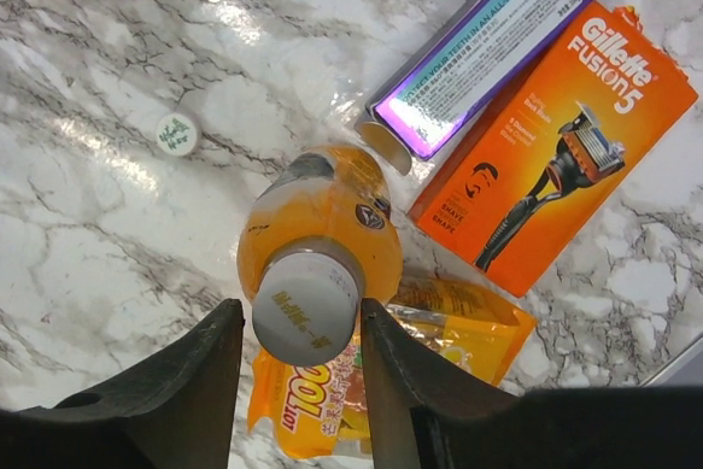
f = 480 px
orange bottle position in the image = column 323, row 177
